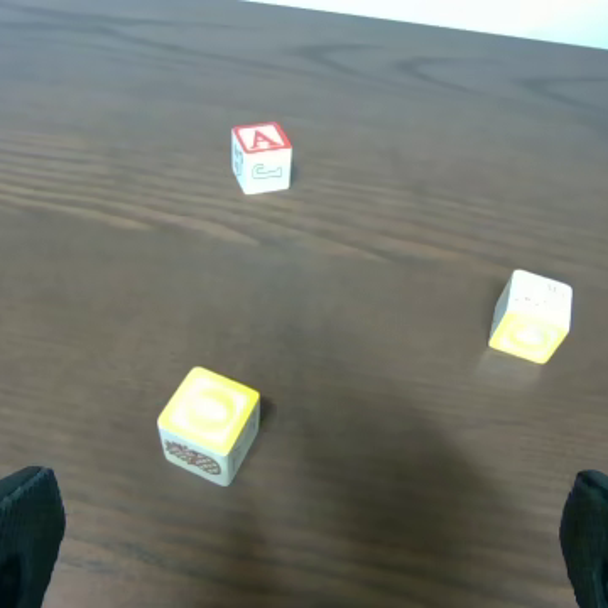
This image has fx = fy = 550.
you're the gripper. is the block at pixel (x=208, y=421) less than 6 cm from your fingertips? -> no
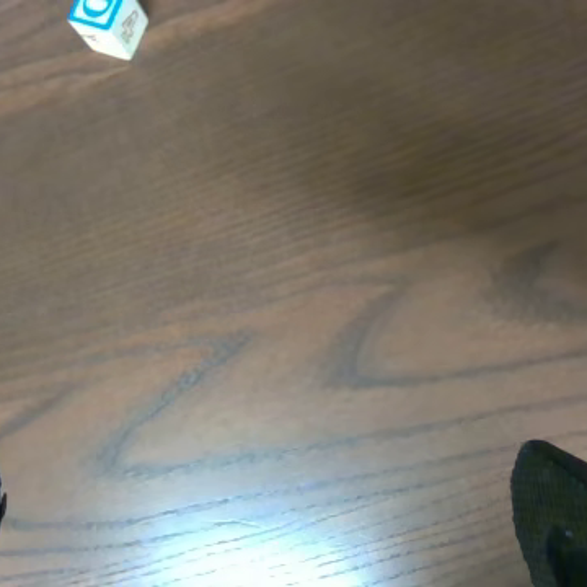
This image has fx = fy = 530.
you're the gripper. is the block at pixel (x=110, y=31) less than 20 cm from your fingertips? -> no
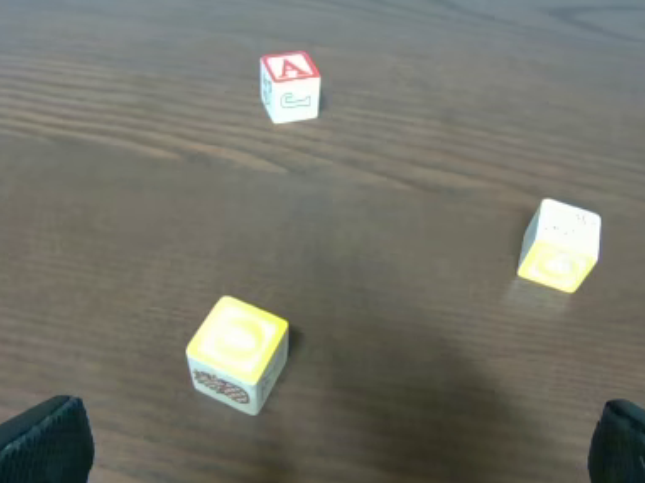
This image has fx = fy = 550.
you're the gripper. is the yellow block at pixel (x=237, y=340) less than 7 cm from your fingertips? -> no
